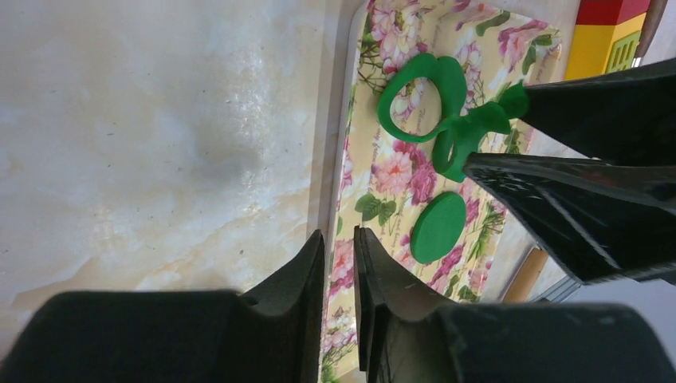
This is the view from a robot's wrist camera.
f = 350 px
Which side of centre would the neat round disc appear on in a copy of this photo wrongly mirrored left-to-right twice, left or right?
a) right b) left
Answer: a
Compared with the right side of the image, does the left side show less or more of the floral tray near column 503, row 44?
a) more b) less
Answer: b
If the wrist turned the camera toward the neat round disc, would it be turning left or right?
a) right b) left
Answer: a
